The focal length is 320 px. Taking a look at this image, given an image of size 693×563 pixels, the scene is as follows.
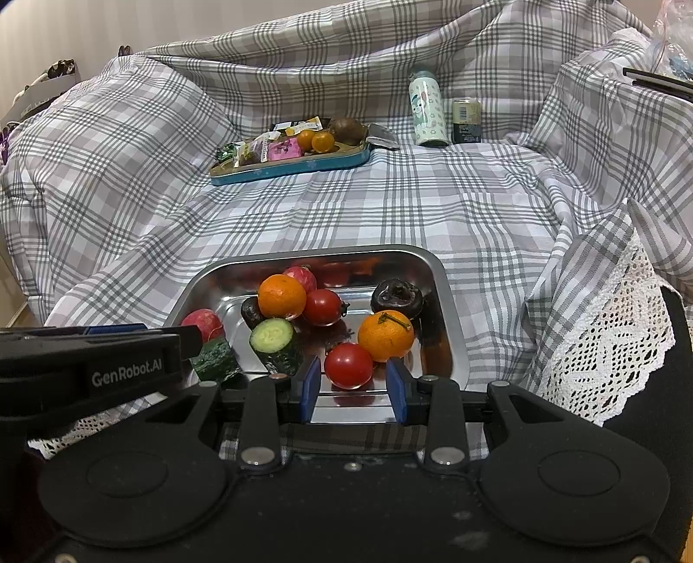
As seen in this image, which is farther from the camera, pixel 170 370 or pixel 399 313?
pixel 399 313

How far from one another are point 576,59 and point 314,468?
0.674 metres

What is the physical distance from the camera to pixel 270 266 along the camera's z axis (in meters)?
0.322

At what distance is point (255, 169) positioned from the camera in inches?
20.58

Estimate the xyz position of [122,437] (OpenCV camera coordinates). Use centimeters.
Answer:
(-5.0, 3.3, 5.0)

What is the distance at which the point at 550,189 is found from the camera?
341mm

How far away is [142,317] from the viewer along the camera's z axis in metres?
0.266

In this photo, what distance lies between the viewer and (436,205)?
1.269 ft

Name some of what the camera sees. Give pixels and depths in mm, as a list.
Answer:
- patterned bottle [427, 113]: 543 mm
- red tomato [349, 365]: 224 mm
- teal snack tray [290, 167]: 517 mm
- small can [467, 120]: 537 mm
- dark shrivelled fruit [397, 298]: 270 mm
- plaid cloth [455, 204]: 380 mm

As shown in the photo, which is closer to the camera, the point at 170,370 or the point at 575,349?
the point at 170,370

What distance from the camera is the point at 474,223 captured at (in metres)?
0.349

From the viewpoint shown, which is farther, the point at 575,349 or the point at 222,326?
the point at 222,326

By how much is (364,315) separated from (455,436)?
23.0 cm

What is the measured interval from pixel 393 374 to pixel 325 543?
87mm

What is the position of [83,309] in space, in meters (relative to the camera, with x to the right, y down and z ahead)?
(-0.251, 0.024, 0.220)

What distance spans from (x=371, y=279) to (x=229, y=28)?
2.230 ft

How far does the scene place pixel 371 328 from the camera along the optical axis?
0.240 m

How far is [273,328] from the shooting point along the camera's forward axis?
24.1 centimetres
